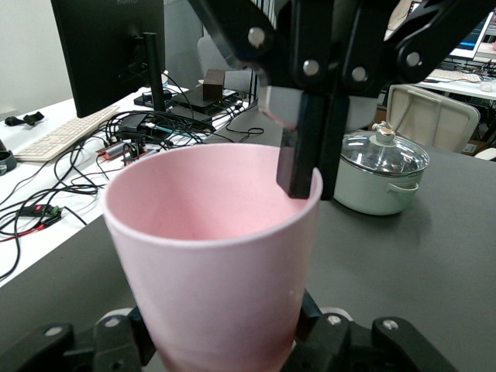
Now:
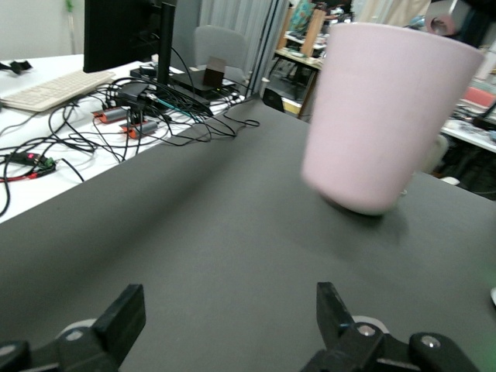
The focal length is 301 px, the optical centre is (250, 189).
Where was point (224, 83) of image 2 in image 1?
[225, 94]
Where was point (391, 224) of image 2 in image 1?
[410, 220]
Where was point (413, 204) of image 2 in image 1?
[438, 193]
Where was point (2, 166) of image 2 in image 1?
[13, 222]
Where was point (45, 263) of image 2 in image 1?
[47, 317]
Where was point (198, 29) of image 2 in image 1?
[200, 41]
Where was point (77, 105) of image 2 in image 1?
[83, 147]
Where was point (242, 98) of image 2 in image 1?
[245, 105]
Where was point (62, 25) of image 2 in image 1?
hidden
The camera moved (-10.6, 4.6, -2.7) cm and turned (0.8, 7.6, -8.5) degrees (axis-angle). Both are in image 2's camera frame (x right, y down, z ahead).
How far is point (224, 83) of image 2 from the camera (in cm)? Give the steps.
Match in image 1: (225, 94)
Lens distortion: small
Without the rotation = (225, 94) rotated by (-0.8, -7.6, 8.5) degrees = (199, 91)
Disparity in x = 199 − 224 = -25 px
Pixels from centre = 199 − 250 = -51 px
Depth = (focal length × move right − pixels from centre × move ahead) / disparity = (301 × (-10.6) − (-51) × (-2.7)) / (-25) = (-3190.6 − 137.7) / (-25) = -3328.3 / (-25) = 133.1 cm
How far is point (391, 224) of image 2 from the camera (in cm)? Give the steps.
Match in image 1: (410, 220)
Lens distortion: small
Without the rotation = (410, 220) rotated by (-0.8, -7.6, 8.5) degrees = (356, 242)
Disparity in x = 356 − 391 = -35 px
Pixels from centre = 356 − 250 = 106 px
Depth = (focal length × move right − pixels from centre × move ahead) / disparity = (301 × (-10.6) − 106 × (-2.7)) / (-35) = (-3190.6 − (-286.2)) / (-35) = -2904.4 / (-35) = 83.0 cm
